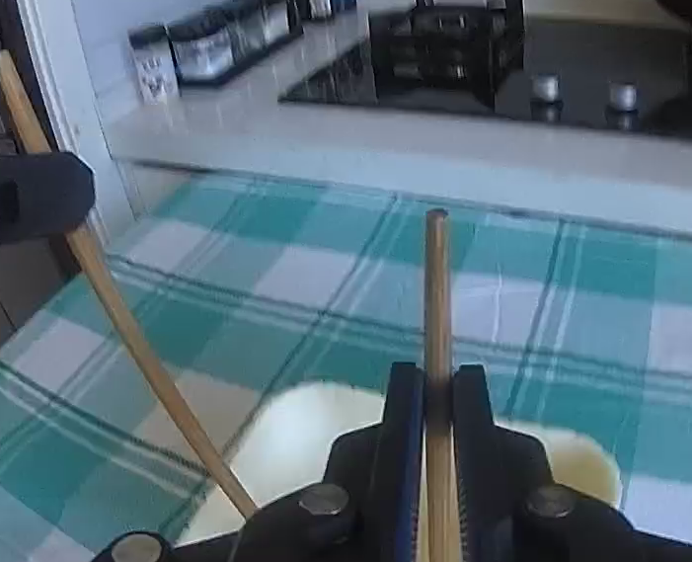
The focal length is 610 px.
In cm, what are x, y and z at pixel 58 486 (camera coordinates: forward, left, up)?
(40.7, 22.1, -15.8)

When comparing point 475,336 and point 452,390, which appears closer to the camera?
point 452,390

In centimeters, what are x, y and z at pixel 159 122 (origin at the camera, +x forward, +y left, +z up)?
(77.6, 25.7, 20.6)

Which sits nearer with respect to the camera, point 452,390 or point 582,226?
point 452,390

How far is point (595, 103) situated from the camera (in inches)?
24.68

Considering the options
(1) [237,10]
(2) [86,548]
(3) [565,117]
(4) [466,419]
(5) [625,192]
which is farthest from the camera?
(1) [237,10]

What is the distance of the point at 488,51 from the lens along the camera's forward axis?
73.5cm

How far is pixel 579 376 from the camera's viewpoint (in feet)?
1.367

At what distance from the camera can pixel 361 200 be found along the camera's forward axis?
63.7cm

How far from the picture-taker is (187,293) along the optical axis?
56.9 cm

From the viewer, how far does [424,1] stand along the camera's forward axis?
2.839 ft

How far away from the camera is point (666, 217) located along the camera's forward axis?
1.654ft

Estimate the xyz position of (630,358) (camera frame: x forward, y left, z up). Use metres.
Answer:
(0.420, -0.212, -0.062)

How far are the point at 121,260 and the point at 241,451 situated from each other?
422 millimetres

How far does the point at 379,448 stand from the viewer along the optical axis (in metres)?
0.095

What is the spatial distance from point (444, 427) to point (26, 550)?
1.278 ft

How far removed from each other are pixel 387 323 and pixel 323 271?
9.5cm

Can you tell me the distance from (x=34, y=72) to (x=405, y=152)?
1.685ft

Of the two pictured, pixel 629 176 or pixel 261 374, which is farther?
pixel 629 176

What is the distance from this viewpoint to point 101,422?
17.92 inches

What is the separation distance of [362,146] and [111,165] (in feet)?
1.364

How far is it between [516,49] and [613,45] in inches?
5.87

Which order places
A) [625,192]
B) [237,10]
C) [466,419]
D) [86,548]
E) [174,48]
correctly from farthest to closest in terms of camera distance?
1. [237,10]
2. [174,48]
3. [625,192]
4. [86,548]
5. [466,419]
